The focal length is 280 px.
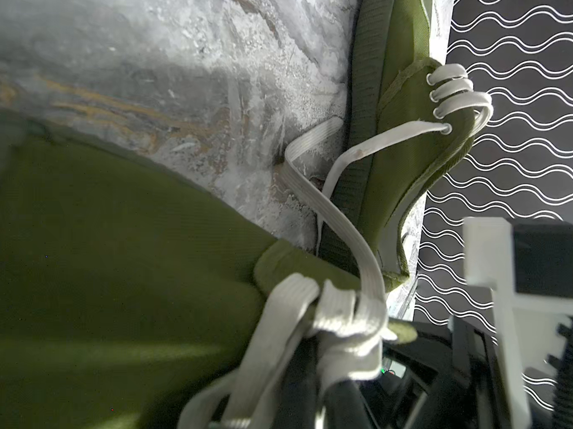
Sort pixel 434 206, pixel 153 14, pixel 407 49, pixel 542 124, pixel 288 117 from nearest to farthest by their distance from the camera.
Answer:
pixel 153 14
pixel 288 117
pixel 407 49
pixel 542 124
pixel 434 206

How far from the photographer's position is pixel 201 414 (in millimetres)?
94

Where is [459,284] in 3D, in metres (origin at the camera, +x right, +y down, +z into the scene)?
(0.411, 0.154, 0.630)

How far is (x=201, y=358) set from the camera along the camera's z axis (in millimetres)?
99

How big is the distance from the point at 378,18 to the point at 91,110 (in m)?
0.19

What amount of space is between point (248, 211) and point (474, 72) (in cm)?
58.6

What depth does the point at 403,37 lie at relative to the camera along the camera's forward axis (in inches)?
7.47

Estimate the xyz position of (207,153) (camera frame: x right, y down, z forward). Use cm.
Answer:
(-3.5, -2.6, 13.2)

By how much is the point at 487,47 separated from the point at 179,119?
0.62 metres

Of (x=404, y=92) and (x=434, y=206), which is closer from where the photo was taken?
(x=404, y=92)

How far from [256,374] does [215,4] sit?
0.13 meters

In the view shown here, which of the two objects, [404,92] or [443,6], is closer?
[404,92]

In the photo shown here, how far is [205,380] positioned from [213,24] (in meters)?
0.13

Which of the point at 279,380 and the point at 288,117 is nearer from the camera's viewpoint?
the point at 279,380

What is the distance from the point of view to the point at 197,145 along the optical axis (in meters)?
0.13

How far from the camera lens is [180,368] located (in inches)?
3.85

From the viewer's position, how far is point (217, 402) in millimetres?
94

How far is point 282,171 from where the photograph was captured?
173 millimetres

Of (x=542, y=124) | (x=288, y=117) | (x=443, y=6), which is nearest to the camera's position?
(x=288, y=117)

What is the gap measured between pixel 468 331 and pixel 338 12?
211 millimetres

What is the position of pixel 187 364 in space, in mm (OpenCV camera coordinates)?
(-31, 44, 98)

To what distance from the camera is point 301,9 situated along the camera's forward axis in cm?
15.7

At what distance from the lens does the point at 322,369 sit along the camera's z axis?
80mm
